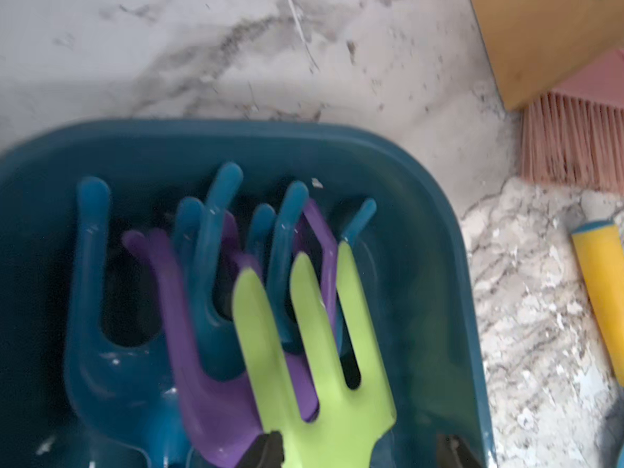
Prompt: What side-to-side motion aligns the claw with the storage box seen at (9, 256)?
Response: 11.0 centimeters left

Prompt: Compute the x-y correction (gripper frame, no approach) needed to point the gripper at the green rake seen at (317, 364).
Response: 1.7 centimeters left, 2.2 centimeters down

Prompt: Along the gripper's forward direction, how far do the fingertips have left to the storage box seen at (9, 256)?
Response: about 3.7 centimeters

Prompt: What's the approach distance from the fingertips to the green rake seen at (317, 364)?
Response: about 5.4 centimeters

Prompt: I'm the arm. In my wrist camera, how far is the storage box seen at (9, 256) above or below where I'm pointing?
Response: 3.6 centimeters up

